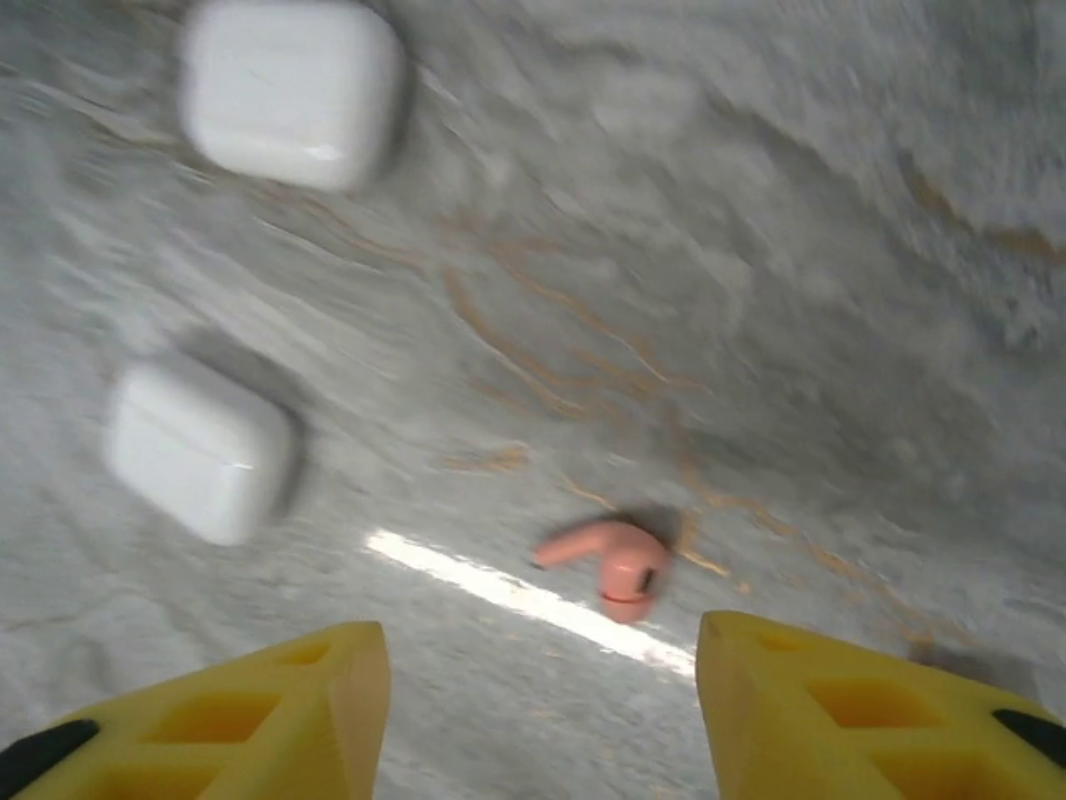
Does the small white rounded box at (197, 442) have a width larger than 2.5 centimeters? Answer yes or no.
Yes.
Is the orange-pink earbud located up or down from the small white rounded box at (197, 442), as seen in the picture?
Down.
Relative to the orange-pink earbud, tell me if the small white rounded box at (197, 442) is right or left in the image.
Left.
